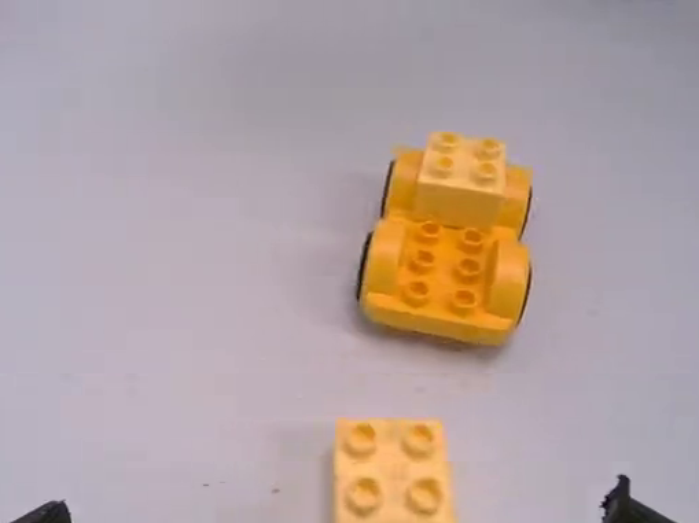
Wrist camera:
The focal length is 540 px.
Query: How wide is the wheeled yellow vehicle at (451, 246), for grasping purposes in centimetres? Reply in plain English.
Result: Around 5.6 cm across.
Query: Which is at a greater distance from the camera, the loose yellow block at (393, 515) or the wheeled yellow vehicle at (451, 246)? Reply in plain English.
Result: The wheeled yellow vehicle is farther.
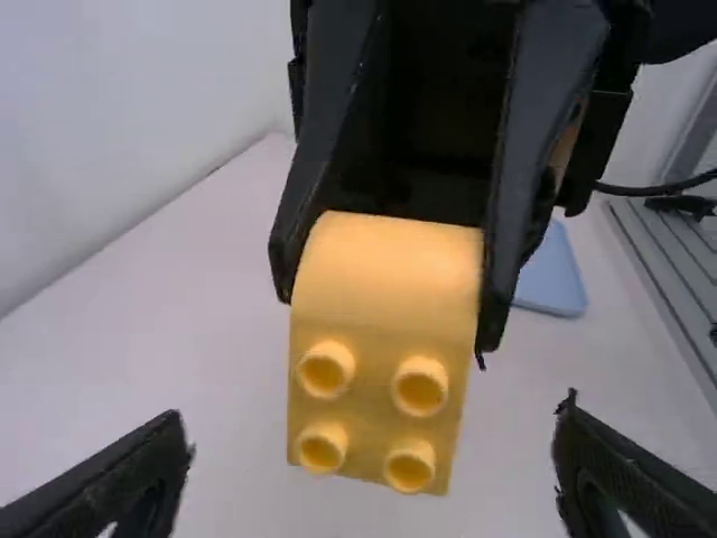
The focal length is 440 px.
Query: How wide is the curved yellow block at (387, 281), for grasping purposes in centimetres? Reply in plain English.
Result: Around 3.2 cm across.
